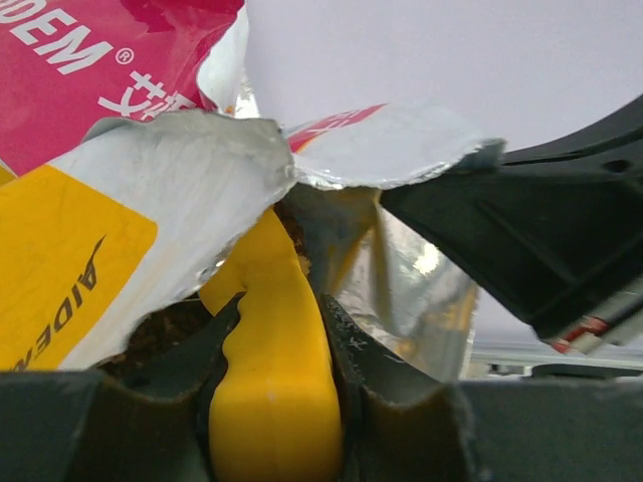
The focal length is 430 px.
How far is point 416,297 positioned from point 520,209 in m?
0.058

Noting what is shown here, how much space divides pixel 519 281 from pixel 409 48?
50.1 centimetres

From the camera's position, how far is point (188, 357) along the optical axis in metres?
0.085

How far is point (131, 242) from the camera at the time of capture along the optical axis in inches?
4.20

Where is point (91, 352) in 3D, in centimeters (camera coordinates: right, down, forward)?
(-5.5, 2.7, 9.8)

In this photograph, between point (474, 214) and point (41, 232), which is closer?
point (41, 232)

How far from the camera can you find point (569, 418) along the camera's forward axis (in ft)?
0.114

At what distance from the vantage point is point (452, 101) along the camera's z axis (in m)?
0.626

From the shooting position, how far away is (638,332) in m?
0.168

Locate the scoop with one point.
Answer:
[264, 256]

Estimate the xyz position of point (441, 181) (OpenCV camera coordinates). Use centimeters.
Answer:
(4.5, -2.3, 16.8)

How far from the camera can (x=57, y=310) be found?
10.8cm

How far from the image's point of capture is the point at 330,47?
61.6 centimetres

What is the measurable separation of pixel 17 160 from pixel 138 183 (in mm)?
81

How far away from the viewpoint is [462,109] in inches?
24.77

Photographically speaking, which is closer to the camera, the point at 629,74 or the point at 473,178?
the point at 473,178

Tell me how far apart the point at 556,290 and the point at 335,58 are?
533mm

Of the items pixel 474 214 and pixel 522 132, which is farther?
pixel 522 132
